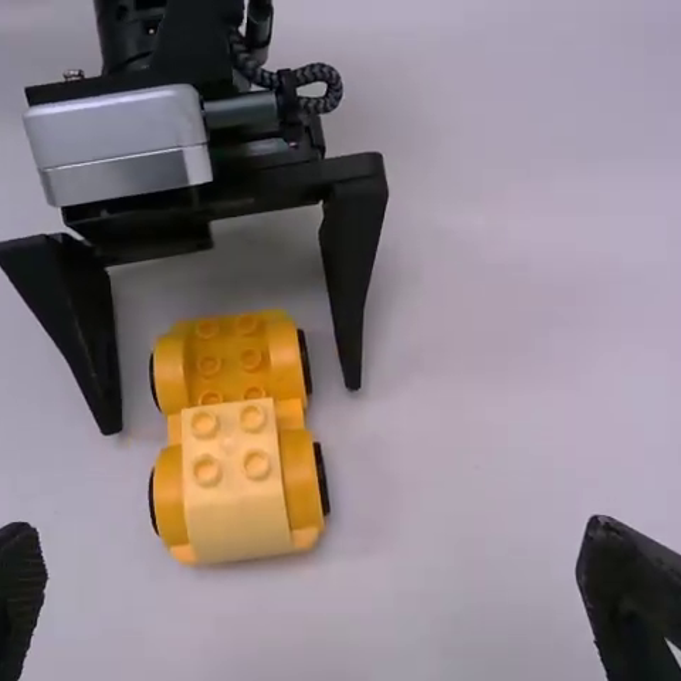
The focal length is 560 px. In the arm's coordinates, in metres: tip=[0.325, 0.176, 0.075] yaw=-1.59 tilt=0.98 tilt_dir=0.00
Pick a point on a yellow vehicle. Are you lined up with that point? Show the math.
Yellow vehicle: pixel (239, 493)
Going straight down, the gripper lands at: (322, 611)
Offset right in the image ≈ -0.025 m
Offset up in the image ≈ 0.031 m
Image right, in the arm's axes = (cos(yaw), sin(yaw)) = (cos(-1.59), sin(-1.59)) = (-0.019, -1.000)
Image up, in the arm's axes = (-sin(yaw), cos(yaw)) = (1.000, -0.019)
Move = offset right × image right + offset up × image up = -0.025 × (-0.019, -1.000) + 0.031 × (1.000, -0.019) = (0.031, 0.024) m
Target = tip + move = (0.325, 0.176) + (0.031, 0.024) = (0.356, 0.200) m
Length of the move = √(0.031² + 0.024²) = 0.039 m
Lined up (within 0.02 m)? 0.039 ≥ 0.02, so no
